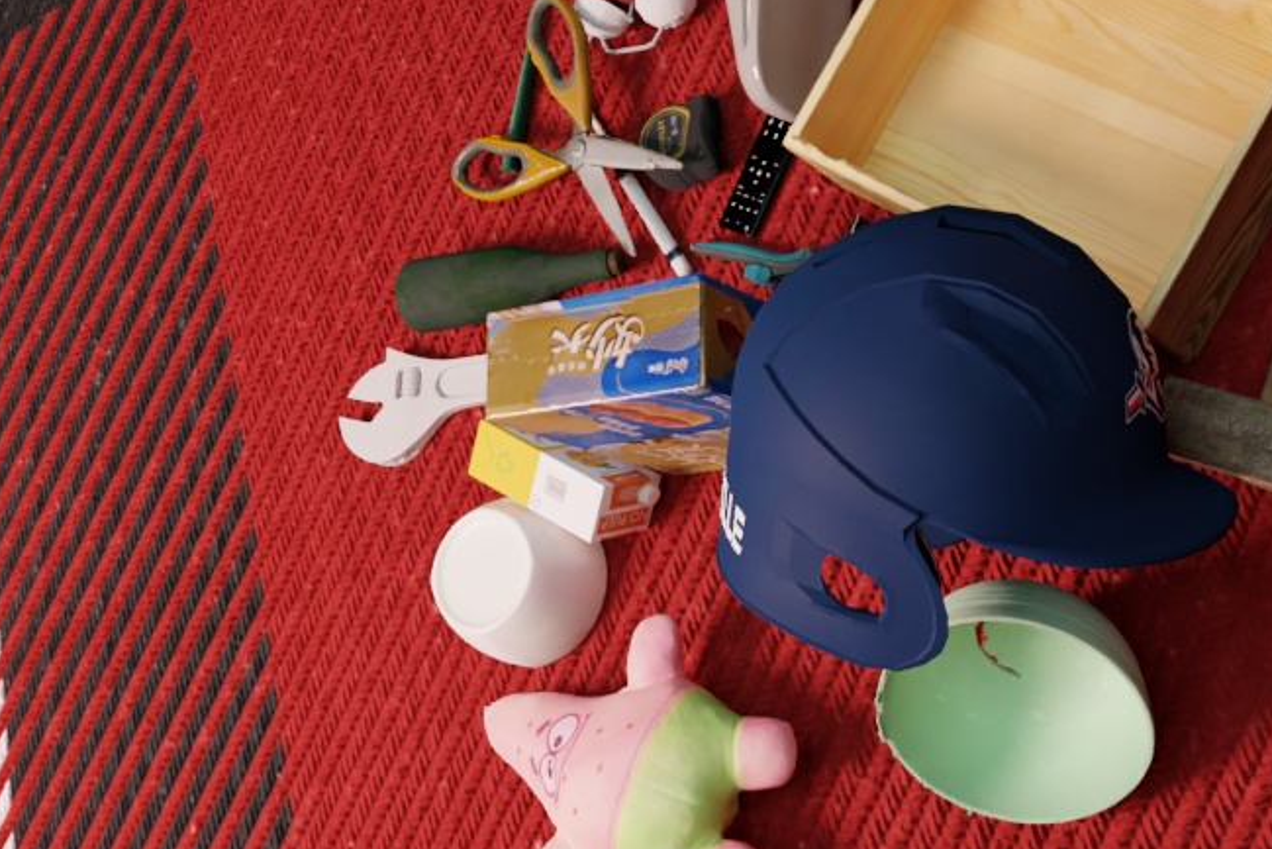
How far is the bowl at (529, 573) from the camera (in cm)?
120.8
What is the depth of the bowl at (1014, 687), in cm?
99.7
